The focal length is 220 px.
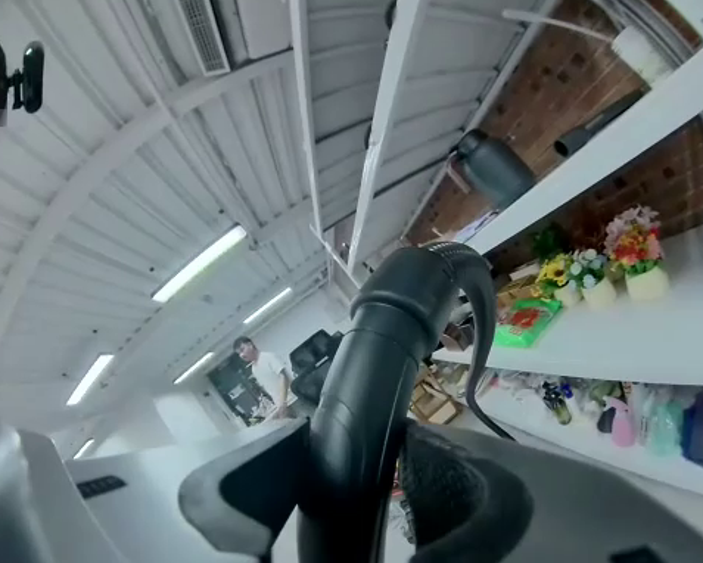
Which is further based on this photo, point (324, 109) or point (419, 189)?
point (419, 189)

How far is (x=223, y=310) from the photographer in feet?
13.229

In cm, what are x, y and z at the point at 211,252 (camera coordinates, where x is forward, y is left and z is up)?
(201.9, 137.9, 31.0)

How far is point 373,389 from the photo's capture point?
8.5cm

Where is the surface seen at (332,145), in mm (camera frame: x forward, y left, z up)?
(1099, 100, 718)

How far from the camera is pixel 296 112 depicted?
1827mm

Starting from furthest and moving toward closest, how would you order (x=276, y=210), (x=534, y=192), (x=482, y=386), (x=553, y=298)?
(x=276, y=210) > (x=482, y=386) > (x=553, y=298) > (x=534, y=192)

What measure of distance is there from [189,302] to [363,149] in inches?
114.59

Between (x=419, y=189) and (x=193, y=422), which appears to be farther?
(x=193, y=422)

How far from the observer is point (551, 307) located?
2.100 ft

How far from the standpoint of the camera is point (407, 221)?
1.714m

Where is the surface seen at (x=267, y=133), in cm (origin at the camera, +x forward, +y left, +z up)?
(183.0, 76.0, 137.5)

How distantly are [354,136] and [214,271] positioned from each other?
8.208ft

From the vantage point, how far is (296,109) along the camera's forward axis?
1796 mm

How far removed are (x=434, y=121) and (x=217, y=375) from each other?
6059 mm

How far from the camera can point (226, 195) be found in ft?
6.669

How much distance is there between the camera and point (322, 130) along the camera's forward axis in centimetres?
98.0

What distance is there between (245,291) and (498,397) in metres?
4.268

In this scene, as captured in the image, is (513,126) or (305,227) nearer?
(513,126)

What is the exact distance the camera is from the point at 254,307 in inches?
179.64

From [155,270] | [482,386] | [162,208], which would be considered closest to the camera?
[482,386]

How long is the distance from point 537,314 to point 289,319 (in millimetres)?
5034

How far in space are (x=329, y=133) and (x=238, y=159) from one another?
1.317 m
